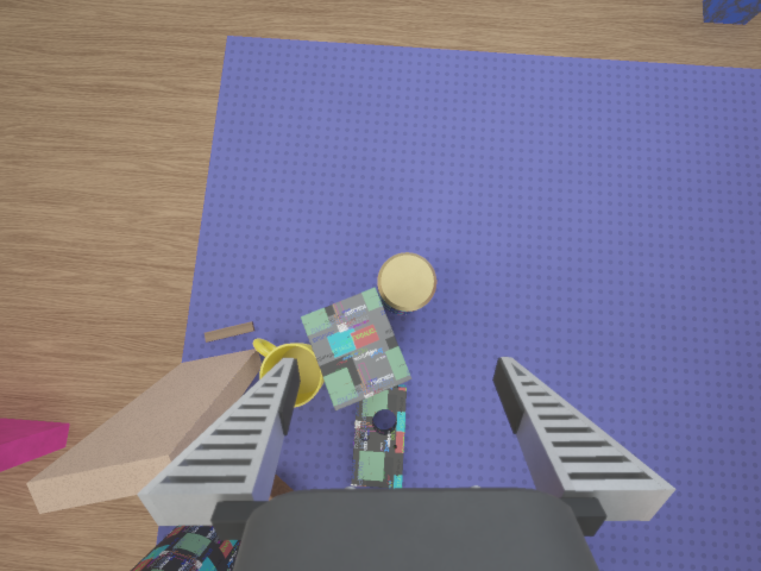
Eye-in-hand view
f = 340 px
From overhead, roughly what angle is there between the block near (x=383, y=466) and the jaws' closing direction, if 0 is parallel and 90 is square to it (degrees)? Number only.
86
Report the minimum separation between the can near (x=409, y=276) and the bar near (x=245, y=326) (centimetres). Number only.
18.4
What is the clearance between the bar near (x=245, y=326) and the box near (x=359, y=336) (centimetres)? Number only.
11.5
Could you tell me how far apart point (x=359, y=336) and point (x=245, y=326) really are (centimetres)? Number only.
27.0
